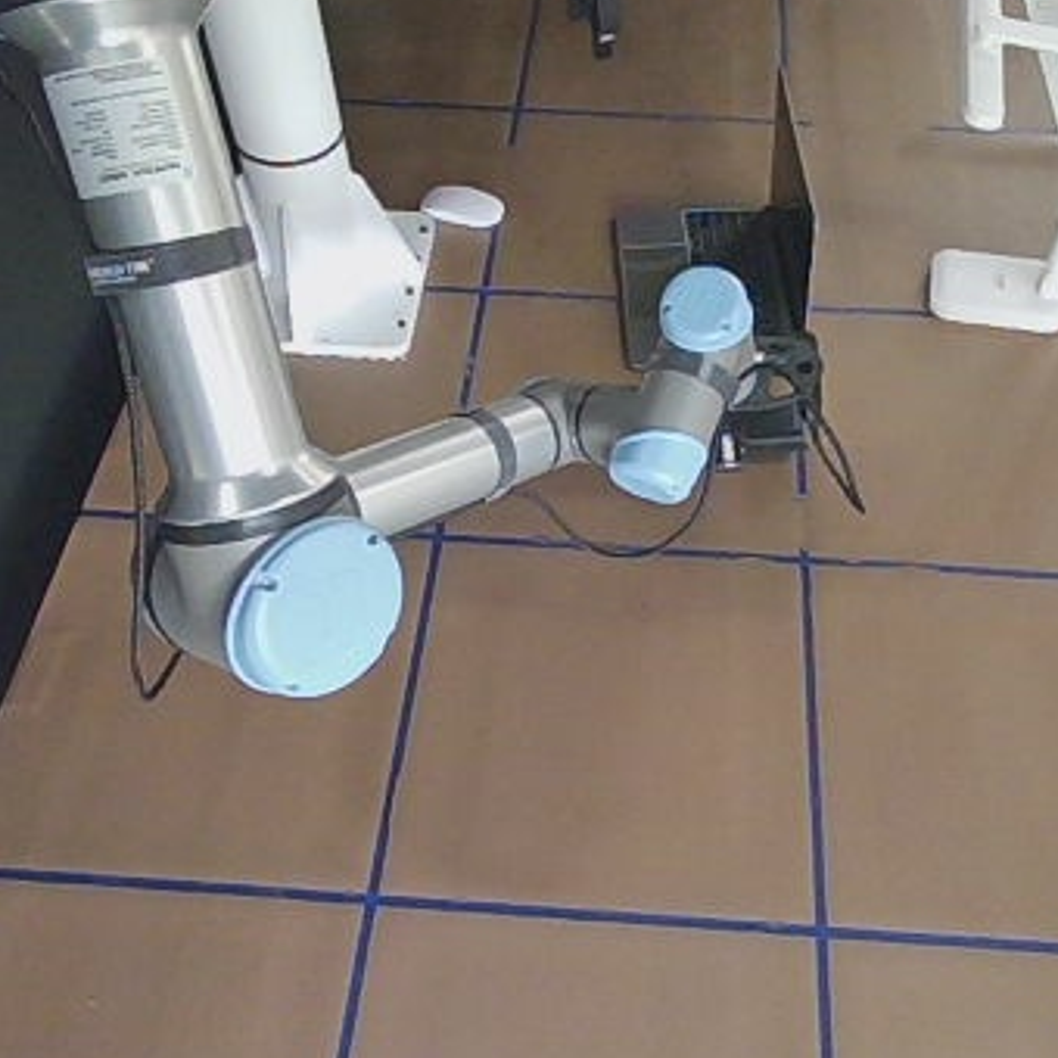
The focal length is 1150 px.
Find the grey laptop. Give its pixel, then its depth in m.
(770, 247), 1.518 m
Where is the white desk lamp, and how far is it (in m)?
(972, 290), 1.451 m
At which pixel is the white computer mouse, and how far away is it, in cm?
(471, 206), 154.5 cm
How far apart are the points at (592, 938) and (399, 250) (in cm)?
88.5
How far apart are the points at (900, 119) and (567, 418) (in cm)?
98.5
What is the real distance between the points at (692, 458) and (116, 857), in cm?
63.2
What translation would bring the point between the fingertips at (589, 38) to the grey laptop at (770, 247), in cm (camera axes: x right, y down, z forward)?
23.8, 23.2, 9.3
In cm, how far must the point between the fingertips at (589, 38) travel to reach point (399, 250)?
35.1
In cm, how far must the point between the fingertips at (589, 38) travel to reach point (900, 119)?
54.1
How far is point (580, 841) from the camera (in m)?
1.05
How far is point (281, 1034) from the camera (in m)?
0.96
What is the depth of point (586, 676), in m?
1.15
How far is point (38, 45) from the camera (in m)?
0.59
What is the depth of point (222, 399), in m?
0.68
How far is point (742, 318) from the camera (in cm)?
96.4
